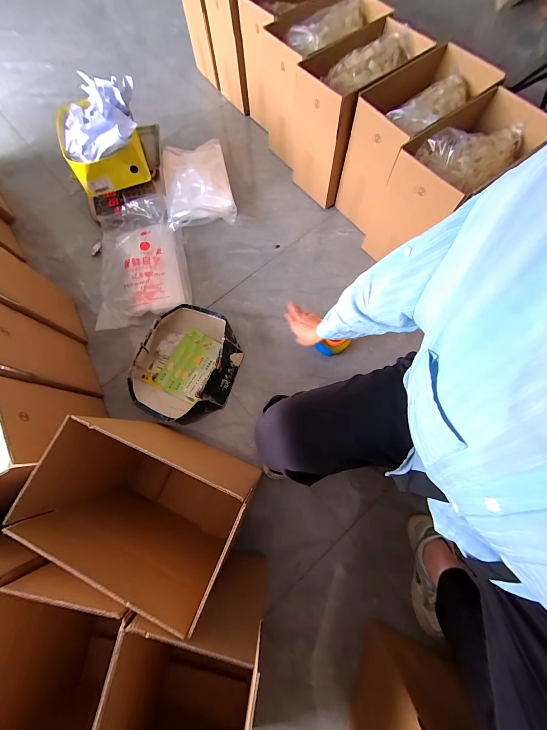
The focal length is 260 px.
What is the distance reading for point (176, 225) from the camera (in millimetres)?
939

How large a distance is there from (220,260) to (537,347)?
0.910 m

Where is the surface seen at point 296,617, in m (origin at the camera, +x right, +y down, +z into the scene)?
(0.057, 0.626, 0.647)

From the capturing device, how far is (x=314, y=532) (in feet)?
2.311

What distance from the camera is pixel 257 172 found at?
1.062m

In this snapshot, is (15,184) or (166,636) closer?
(166,636)

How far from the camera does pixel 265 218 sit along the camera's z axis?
39.41 inches

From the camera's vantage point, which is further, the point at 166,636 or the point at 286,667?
the point at 286,667

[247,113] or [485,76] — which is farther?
[247,113]

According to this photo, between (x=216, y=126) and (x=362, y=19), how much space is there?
23.81 inches

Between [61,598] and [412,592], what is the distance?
742 mm

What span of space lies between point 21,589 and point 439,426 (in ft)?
2.061

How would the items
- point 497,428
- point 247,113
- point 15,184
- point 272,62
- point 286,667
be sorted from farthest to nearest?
1. point 247,113
2. point 15,184
3. point 272,62
4. point 286,667
5. point 497,428

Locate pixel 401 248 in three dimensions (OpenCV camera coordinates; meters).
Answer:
(0.199, -0.182, 0.406)

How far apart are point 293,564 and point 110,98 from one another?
1.470 m

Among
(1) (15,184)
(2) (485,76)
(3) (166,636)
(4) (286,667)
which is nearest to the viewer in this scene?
(3) (166,636)

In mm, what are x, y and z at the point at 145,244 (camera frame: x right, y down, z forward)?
(-438, -412, 895)

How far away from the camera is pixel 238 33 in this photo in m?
0.903

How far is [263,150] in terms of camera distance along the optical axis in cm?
106.8

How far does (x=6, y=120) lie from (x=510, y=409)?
207.5 cm

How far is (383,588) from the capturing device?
0.678 meters

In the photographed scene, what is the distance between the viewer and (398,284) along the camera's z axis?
0.378 meters

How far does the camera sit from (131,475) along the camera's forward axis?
706mm
